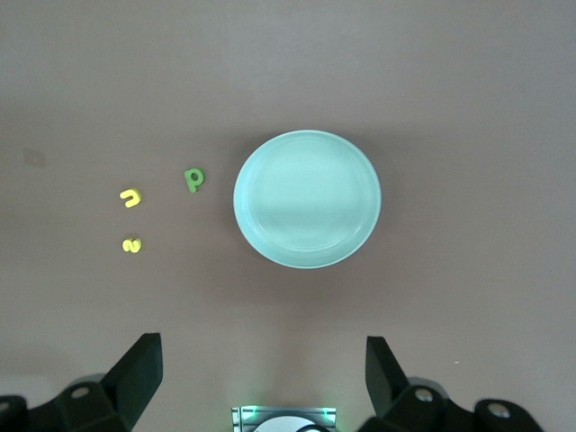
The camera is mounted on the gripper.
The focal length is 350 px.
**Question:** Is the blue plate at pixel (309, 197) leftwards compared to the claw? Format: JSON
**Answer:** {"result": false}

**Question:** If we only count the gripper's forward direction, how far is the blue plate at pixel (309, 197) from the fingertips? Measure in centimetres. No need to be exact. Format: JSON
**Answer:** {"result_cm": 33}

